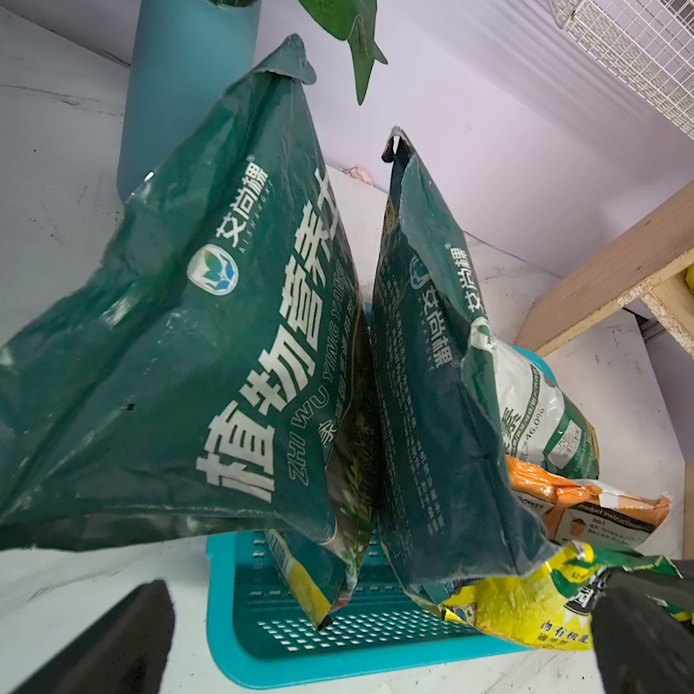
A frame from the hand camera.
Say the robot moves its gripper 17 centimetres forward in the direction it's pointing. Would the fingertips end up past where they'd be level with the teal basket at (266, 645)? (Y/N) Y.
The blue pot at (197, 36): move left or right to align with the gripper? right
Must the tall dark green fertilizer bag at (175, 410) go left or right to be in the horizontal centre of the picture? right
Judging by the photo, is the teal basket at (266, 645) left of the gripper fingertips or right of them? left
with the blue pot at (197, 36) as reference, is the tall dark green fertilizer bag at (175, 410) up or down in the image down
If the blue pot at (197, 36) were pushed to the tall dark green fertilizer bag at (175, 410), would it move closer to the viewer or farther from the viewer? closer
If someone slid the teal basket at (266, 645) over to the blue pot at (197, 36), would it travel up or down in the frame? up
